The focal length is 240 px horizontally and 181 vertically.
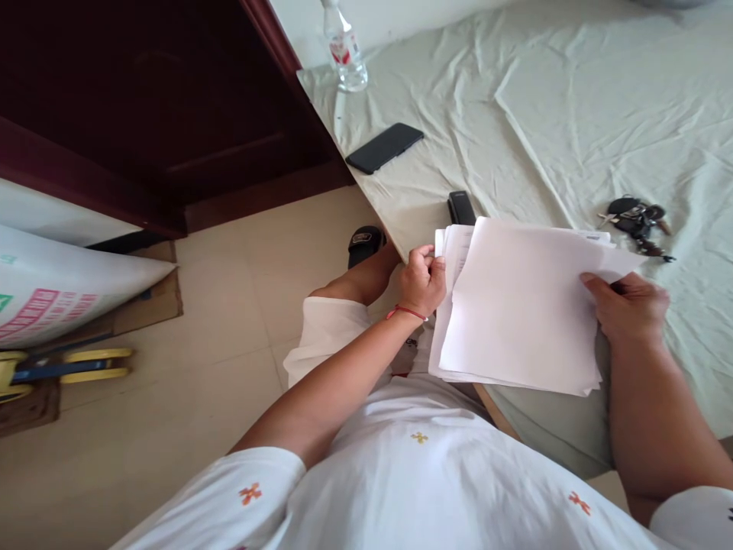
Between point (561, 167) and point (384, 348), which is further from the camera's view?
point (561, 167)

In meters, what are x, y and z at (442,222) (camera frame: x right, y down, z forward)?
(0.137, -0.125, 0.417)

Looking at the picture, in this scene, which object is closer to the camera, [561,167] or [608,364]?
[608,364]

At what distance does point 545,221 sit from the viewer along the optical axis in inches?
14.43

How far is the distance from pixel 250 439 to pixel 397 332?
8.03 inches

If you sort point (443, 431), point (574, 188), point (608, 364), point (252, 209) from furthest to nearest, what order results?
1. point (252, 209)
2. point (574, 188)
3. point (608, 364)
4. point (443, 431)

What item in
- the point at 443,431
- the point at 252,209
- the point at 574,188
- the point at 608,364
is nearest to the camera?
the point at 443,431

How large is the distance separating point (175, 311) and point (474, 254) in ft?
4.532

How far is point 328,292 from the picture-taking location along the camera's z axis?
22.20 inches

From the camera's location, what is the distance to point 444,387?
39.8 cm

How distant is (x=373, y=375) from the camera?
307mm

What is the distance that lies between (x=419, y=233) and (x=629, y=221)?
1.124ft

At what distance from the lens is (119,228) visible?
1.246 metres

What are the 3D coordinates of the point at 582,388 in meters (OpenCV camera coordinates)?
(0.280, 0.194, 0.264)

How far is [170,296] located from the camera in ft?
4.175

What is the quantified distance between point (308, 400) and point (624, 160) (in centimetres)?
70.0

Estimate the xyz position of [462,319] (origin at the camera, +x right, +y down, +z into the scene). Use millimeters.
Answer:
(137, 84, 322)

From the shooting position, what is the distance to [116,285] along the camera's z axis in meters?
1.197

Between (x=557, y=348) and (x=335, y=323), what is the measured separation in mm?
393

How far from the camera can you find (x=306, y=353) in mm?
508

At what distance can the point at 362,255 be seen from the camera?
0.992 meters

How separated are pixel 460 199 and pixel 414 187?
0.384 ft
